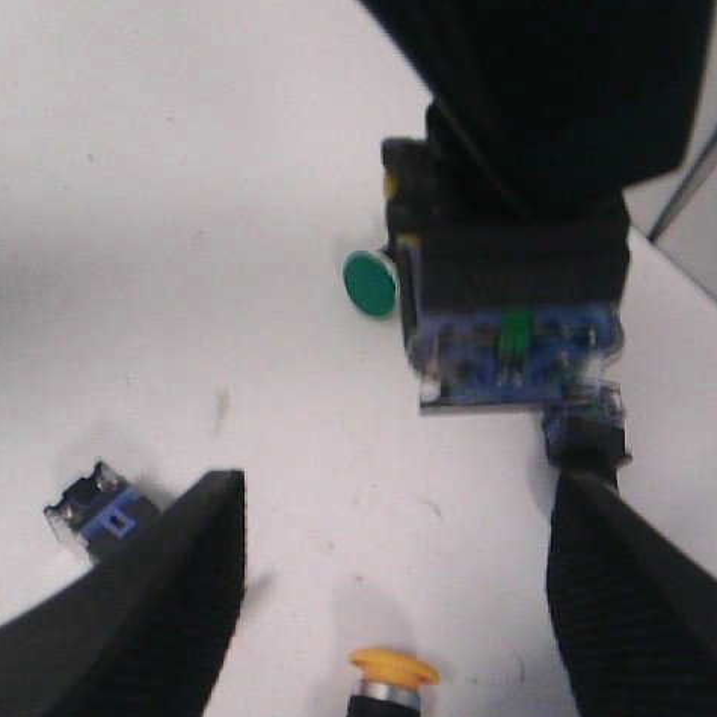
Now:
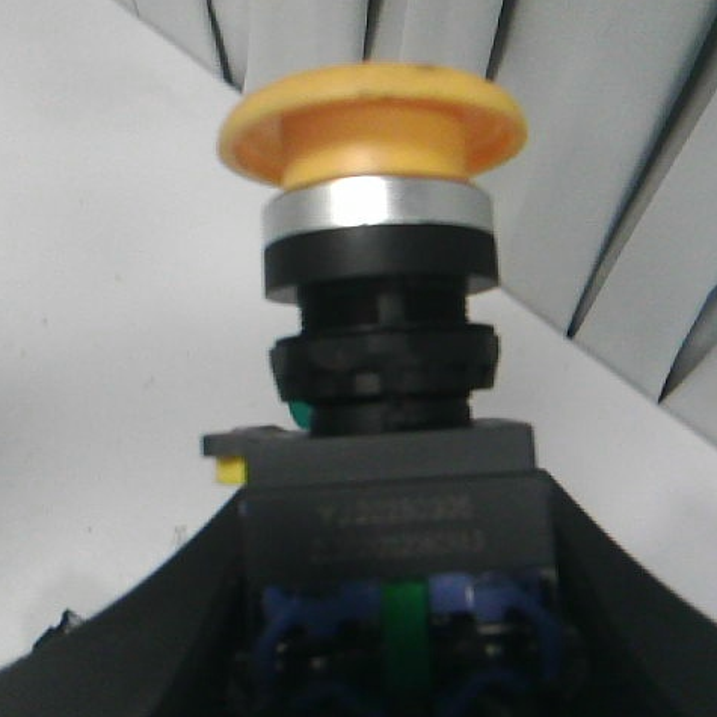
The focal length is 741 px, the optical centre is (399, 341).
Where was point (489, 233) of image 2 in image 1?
moved
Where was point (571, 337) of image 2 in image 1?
[654, 243]
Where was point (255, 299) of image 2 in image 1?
[318, 162]
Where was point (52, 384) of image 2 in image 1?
[98, 226]
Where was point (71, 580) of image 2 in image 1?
[110, 431]
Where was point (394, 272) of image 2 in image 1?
moved
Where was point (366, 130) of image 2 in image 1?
out of view
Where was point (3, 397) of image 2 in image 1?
[47, 234]
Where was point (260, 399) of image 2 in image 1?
[315, 269]
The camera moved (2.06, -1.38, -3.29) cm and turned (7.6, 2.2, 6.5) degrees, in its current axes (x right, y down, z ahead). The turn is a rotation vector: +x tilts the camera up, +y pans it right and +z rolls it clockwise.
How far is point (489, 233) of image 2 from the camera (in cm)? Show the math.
Match in image 1: it moved, so can't triangulate
Estimated depth ≈ 9.5 cm
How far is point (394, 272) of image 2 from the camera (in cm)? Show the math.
Match in image 1: it moved, so can't triangulate
Estimated depth ≈ 8.6 cm
